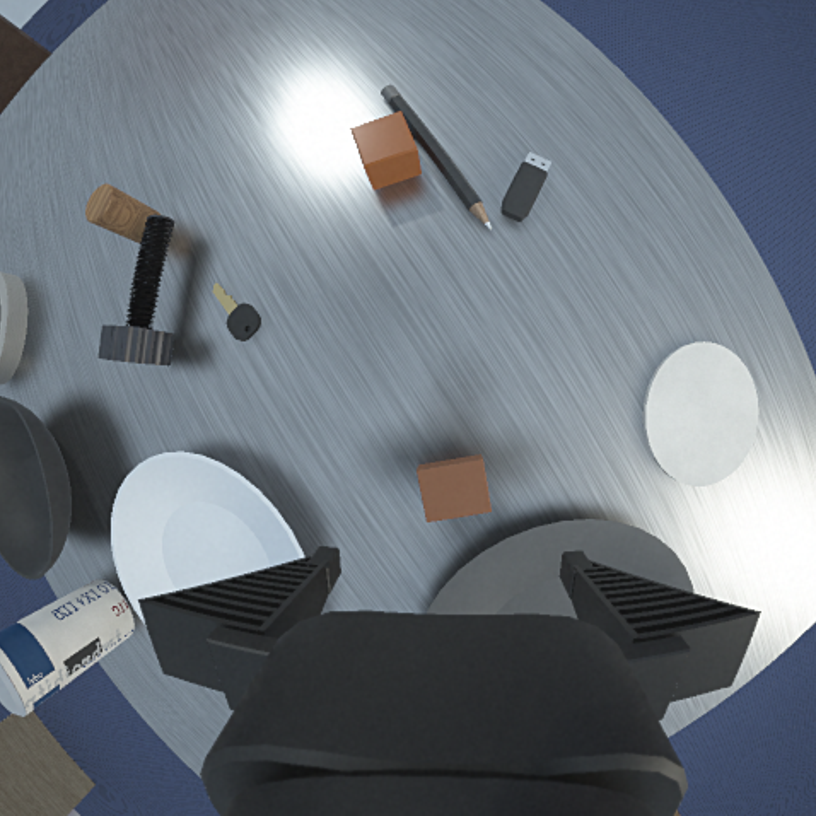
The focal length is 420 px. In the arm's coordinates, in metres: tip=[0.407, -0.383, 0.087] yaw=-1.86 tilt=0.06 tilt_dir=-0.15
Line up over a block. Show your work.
Block: at (454, 489)
Going straight down, the gripper lands at: (453, 504)
Gap right in the image ≈ 0.001 m
Gap up in the image ≈ 0.008 m
Image right, in the arm's axes = (cos(yaw), sin(yaw)) = (cos(-1.86), sin(-1.86)) = (-0.285, -0.958)
Image up, in the arm's axes = (-sin(yaw), cos(yaw)) = (0.958, -0.285)
Move = gap right × image right + gap up × image up = 0.001 × (-0.285, -0.958) + 0.008 × (0.958, -0.285) = (0.007, -0.003) m
Goal = tip + move = (0.407, -0.383) + (0.007, -0.003) = (0.414, -0.386) m
Length of the move = √(0.007² + (-0.003)²) = 0.008 m
Lined up to begin with (within 0.02 m)? 0.008 < 0.02, so yes
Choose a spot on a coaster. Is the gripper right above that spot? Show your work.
Coaster: at (700, 413)
Going straight down, the gripper lands at: (453, 504)
Gap right in the image ≈ 0.144 m
Gap up in the image ≈ 0.046 m
Image right, in the arm's axes = (cos(yaw), sin(yaw)) = (cos(-1.86), sin(-1.86)) = (-0.285, -0.958)
Image up, in the arm's axes = (-sin(yaw), cos(yaw)) = (0.958, -0.285)
Move = gap right × image right + gap up × image up = 0.144 × (-0.285, -0.958) + 0.046 × (0.958, -0.285) = (0.003, -0.151) m
Goal = tip + move = (0.407, -0.383) + (0.003, -0.151) = (0.410, -0.534) m
Length of the move = √(0.003² + (-0.151)²) = 0.151 m
Lined up (within 0.02 m)? 0.151 ≥ 0.02, so no
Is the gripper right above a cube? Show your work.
Cube: at (386, 151)
Going straight down, the gripper lands at: (453, 504)
Gap right in the image ≈ -0.035 m
Gap up in the image ≈ 0.181 m
Image right, in the arm's axes = (cos(yaw), sin(yaw)) = (cos(-1.86), sin(-1.86)) = (-0.285, -0.958)
Image up, in the arm's axes = (-sin(yaw), cos(yaw)) = (0.958, -0.285)
Move = gap right × image right + gap up × image up = -0.035 × (-0.285, -0.958) + 0.181 × (0.958, -0.285) = (0.183, -0.018) m
Goal = tip + move = (0.407, -0.383) + (0.183, -0.018) = (0.590, -0.401) m
Length of the move = √(0.183² + (-0.018)²) = 0.184 m
Lined up (within 0.02 m)? 0.184 ≥ 0.02, so no
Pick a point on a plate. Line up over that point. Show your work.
Plate: at (192, 526)
Going straight down, the gripper lands at: (453, 504)
Gap right in the image ≈ -0.164 m
Gap up in the image ≈ -0.030 m
Image right, in the arm's axes = (cos(yaw), sin(yaw)) = (cos(-1.86), sin(-1.86)) = (-0.285, -0.958)
Image up, in the arm's axes = (-sin(yaw), cos(yaw)) = (0.958, -0.285)
Move = gap right × image right + gap up × image up = -0.164 × (-0.285, -0.958) + (-0.030) × (0.958, -0.285) = (0.018, 0.166) m
Goal = tip + move = (0.407, -0.383) + (0.018, 0.166) = (0.425, -0.217) m
Length of the move = √(0.018² + 0.166²) = 0.167 m
Lined up to begin with (within 0.02 m)? 0.167 ≥ 0.02, so no
